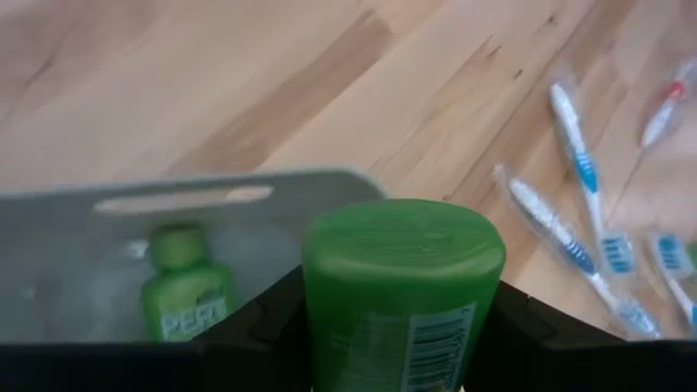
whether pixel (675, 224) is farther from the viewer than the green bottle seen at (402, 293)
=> yep
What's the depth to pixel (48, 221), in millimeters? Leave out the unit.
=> 154
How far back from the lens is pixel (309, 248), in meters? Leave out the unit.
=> 0.068
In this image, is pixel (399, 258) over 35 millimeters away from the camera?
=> yep
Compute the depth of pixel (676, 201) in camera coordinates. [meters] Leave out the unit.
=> 0.328
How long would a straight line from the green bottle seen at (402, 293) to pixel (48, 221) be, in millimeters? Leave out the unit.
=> 170
